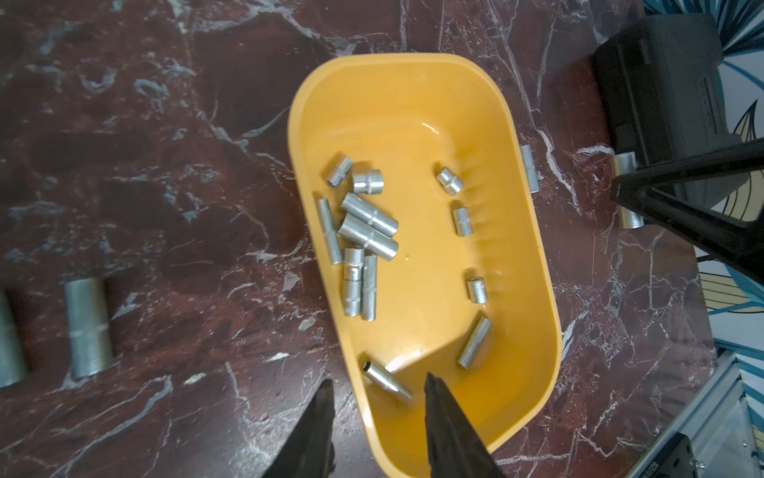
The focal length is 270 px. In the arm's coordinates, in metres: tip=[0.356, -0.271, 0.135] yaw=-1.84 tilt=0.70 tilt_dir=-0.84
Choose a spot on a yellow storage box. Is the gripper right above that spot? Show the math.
Yellow storage box: pixel (413, 104)
Where the gripper would land: (341, 350)
Error right in the picture ≈ 0.068 m
Error up in the picture ≈ 0.163 m
Picture right, in the arm's axes = (cos(yaw), sin(yaw)) = (cos(-1.84), sin(-1.84)) = (-0.266, -0.964)
Picture up, in the arm's axes = (-sin(yaw), cos(yaw)) = (0.964, -0.266)
Move = error right × picture right + error up × picture up = 0.068 × (-0.266, -0.964) + 0.163 × (0.964, -0.266) = (0.139, -0.109) m
Target = tip + move = (0.356, -0.271) + (0.139, -0.109) = (0.495, -0.380) m
Distance to move = √(0.139² + (-0.109)²) = 0.177 m
Lined up (within 0.02 m)? 0.177 ≥ 0.02, so no
